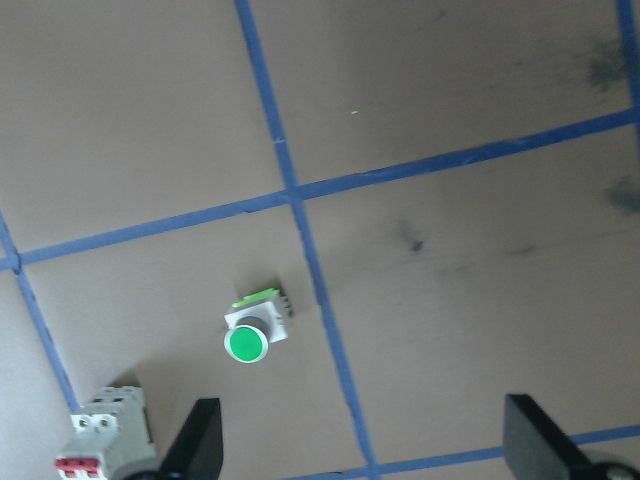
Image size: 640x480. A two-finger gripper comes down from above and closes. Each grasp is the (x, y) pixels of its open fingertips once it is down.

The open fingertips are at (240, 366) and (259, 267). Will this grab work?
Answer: Yes

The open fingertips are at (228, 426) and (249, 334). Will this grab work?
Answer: No

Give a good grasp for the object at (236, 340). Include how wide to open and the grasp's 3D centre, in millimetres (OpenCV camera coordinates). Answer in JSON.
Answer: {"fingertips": [[242, 286], [265, 361]], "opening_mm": 59, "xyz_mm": [-51, 62, 329]}

